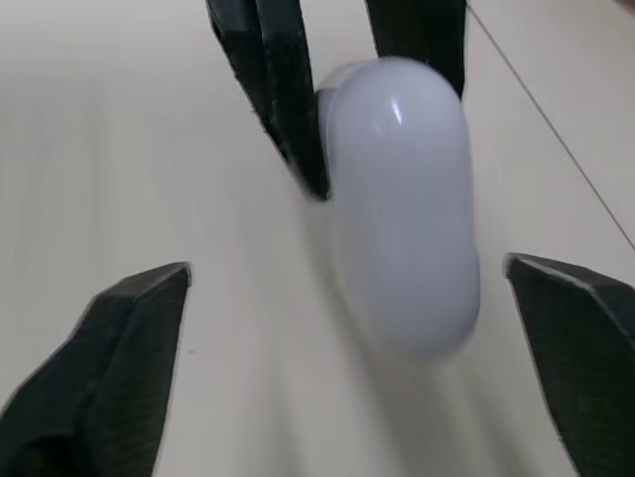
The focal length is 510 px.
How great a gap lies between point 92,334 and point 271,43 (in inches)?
2.29

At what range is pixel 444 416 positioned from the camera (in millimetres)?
195

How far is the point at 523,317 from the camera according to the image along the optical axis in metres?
0.095

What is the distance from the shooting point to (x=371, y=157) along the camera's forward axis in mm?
89

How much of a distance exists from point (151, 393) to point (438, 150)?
0.203 ft

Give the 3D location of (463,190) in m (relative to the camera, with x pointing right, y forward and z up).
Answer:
(0.027, 0.093, 0.009)

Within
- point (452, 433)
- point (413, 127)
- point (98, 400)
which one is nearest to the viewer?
point (98, 400)

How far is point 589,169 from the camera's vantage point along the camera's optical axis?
274mm

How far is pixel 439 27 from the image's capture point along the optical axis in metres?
0.103

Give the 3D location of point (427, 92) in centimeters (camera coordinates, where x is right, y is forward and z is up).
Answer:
(2.0, 8.9, 2.6)

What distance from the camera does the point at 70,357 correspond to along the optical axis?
0.211ft

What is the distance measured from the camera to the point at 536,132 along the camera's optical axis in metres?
0.291

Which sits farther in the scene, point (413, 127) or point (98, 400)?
point (413, 127)

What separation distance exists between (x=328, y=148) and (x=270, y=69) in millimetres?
18

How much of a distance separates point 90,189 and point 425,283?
0.215 m

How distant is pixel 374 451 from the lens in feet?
0.623

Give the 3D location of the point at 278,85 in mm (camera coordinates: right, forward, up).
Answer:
(-7, 93, 28)

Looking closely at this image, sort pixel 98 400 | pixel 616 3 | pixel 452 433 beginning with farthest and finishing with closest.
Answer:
pixel 616 3 > pixel 452 433 > pixel 98 400

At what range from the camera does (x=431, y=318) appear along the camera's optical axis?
9.4 centimetres

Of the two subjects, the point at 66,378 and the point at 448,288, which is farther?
the point at 448,288

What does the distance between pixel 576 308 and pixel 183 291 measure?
0.068 m

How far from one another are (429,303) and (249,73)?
2.13 inches

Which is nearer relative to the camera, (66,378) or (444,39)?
(66,378)
